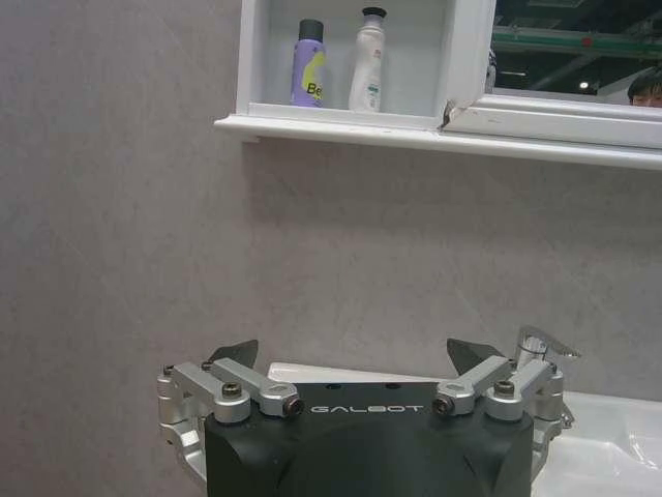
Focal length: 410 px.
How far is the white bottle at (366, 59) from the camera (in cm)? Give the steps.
True size ≈ 3.8 cm
Opposite edges: (355, 59), (382, 61)
Size in pixels = √((382 - 355)² + (61 - 59)²) = 27 px
Depth = focal length × true size / size in pixels = 410 × 3.8 / 27 = 57.7 cm
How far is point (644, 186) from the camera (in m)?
0.634
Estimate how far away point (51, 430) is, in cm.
76.4
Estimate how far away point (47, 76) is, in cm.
65.6
